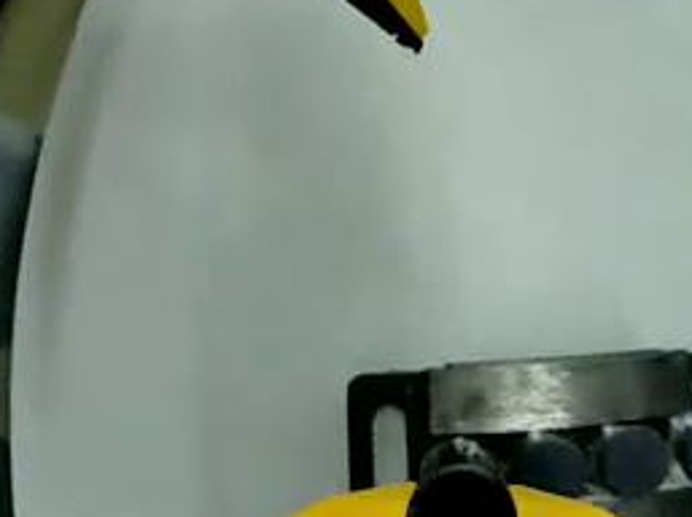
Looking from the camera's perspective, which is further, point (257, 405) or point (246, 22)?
point (246, 22)

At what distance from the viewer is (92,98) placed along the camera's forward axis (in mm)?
269

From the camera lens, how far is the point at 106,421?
21.8cm

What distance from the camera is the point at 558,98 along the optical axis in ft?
0.742

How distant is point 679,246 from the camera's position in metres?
0.198

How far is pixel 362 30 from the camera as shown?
25.3 centimetres

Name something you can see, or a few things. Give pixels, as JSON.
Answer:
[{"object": "dark rubber stopper", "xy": [461, 475]}]

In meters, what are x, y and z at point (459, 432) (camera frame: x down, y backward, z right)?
(0.049, -0.152, 0.030)

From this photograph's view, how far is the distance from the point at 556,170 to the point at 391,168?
0.219 ft

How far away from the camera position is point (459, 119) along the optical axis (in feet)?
0.756

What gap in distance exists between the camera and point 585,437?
14.4cm

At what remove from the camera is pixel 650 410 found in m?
0.143

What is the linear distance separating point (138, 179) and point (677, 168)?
23.6cm

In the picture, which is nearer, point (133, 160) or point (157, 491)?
point (157, 491)

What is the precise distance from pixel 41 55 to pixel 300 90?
53.93 inches

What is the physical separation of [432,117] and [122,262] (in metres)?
0.147

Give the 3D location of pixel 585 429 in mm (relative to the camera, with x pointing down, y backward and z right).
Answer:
(49, -145, 65)
